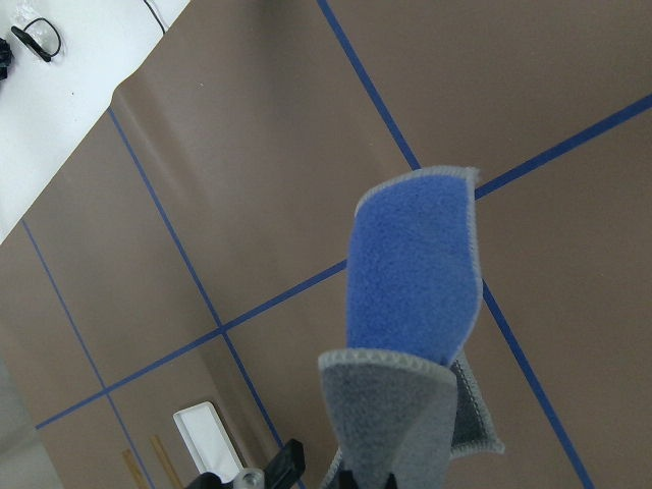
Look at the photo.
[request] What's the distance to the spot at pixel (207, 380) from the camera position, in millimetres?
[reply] 777
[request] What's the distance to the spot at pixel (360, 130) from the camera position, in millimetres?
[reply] 533
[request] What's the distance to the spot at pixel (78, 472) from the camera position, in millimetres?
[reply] 1105
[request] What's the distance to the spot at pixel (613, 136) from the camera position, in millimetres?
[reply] 407
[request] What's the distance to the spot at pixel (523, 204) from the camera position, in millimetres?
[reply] 459
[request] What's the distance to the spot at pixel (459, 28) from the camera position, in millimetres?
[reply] 454
